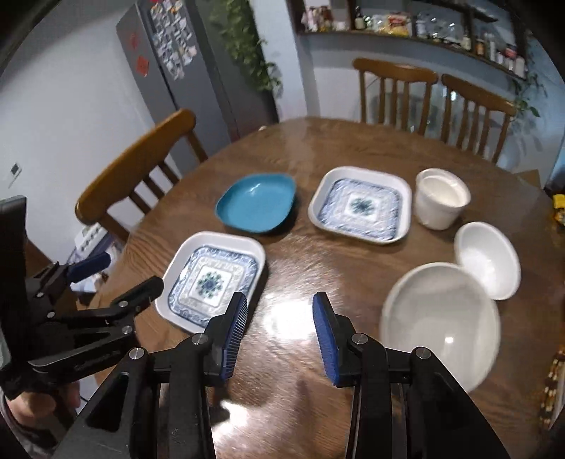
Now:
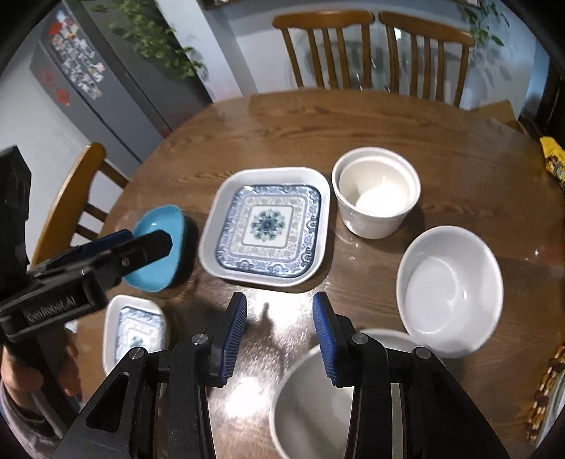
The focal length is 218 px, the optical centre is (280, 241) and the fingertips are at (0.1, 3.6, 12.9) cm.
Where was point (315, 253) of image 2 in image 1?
[398, 230]
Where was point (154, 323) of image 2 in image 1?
[242, 262]
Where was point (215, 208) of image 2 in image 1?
[321, 186]
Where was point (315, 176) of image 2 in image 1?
[399, 183]
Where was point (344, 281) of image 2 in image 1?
[416, 252]
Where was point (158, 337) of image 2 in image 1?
[243, 275]
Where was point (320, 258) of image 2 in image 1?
[402, 234]
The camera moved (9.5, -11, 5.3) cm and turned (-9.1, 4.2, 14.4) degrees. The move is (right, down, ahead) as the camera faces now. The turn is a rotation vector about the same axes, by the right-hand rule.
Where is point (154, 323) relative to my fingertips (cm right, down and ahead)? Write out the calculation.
In image 1: (242, 262)
Lens distortion: too large to triangulate
Depth by eye ≈ 23.1 cm
Right of the camera ≈ -16.1 cm
Down from the camera ≈ 10.5 cm
Offset = (right, down, depth) − fingertips = (-16.1, 10.5, 23.1) − (0.1, 3.6, 12.9) = (-16.2, 6.9, 10.2) cm
Between the fingers? no
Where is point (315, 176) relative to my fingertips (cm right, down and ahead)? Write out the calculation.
In image 1: (399, 183)
Lens distortion: too large to triangulate
Depth by eye ≈ 25.7 cm
Right of the camera ≈ 4.4 cm
Down from the camera ≈ -8.1 cm
Offset = (right, down, depth) − fingertips = (4.4, -8.1, 25.7) − (0.1, 3.6, 12.9) = (4.3, -11.7, 12.8) cm
Between the fingers? no
